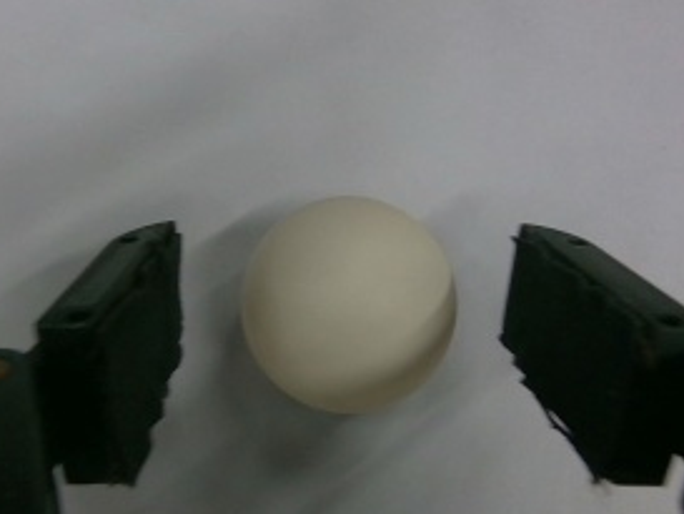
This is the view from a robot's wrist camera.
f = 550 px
the surface at <439, 475> z distance from camera = 120mm
far object the surface at <36, 407> vs the surface at <557, 467> = the surface at <557, 467>
depth reading for the surface at <504, 427> = 124mm
sensor-to-surface at <414, 259> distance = 96mm
the surface at <522, 51> camera distance = 144mm
depth to the surface at <316, 209> = 90mm
est. distance the surface at <557, 467> to the surface at <316, 209> = 82mm
